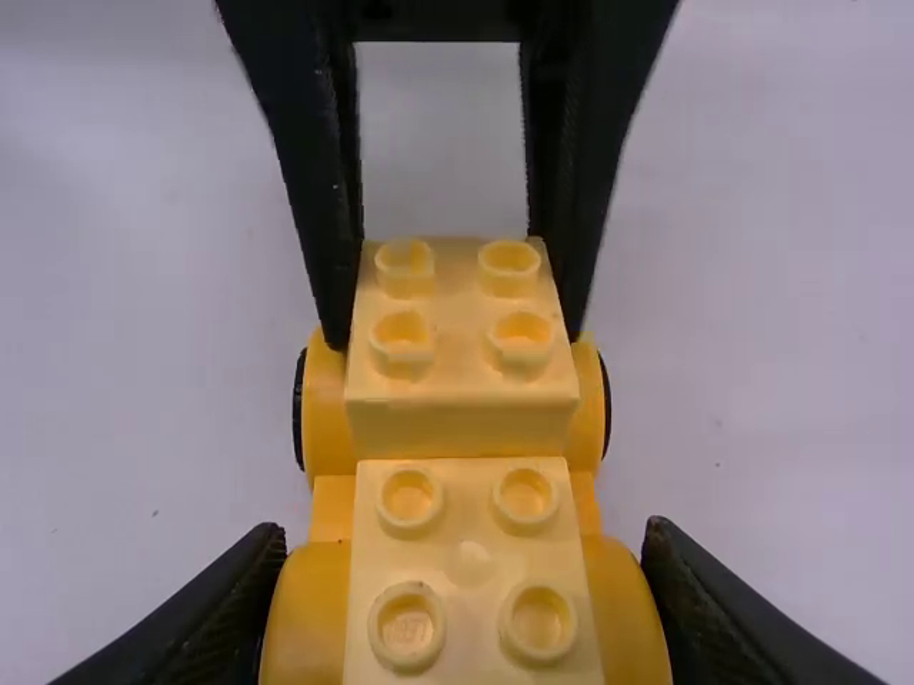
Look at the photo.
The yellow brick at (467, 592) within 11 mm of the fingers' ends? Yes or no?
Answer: no
